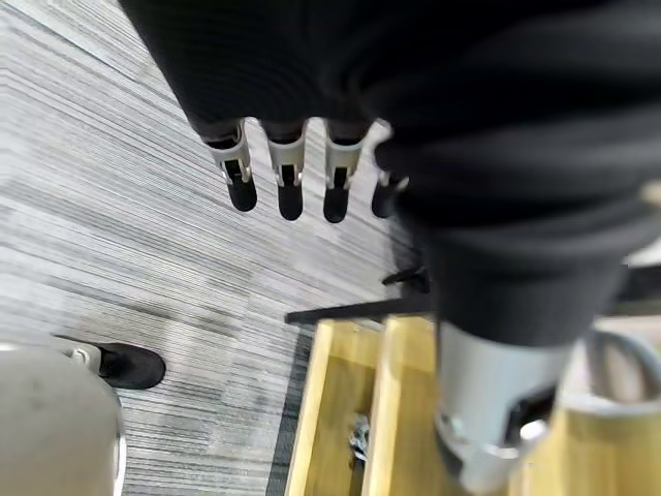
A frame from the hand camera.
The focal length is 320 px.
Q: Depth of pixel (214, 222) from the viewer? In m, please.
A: Approximately 0.640 metres
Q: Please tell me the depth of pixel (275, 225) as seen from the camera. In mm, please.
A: Approximately 718 millimetres
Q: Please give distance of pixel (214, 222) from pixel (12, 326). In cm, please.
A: Approximately 33.5 centimetres
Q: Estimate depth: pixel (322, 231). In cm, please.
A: Approximately 79.0 centimetres
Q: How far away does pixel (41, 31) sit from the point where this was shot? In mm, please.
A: Approximately 523 millimetres
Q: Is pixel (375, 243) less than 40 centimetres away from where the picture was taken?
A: No
